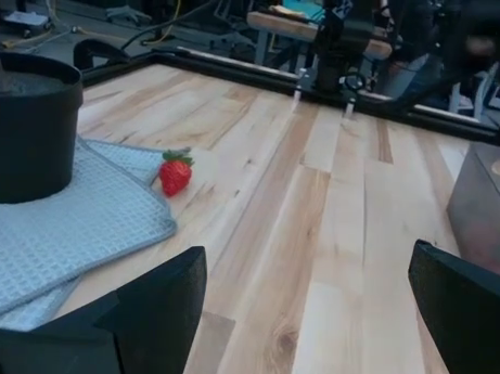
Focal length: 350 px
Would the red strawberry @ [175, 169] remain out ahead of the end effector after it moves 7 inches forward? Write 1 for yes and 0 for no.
1
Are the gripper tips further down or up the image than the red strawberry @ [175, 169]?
down
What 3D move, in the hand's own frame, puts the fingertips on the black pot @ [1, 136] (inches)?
8 inches left, 0 inches up and 6 inches forward
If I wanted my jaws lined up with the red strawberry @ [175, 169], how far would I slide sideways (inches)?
4 inches left
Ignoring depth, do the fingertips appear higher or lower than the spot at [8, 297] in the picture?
higher
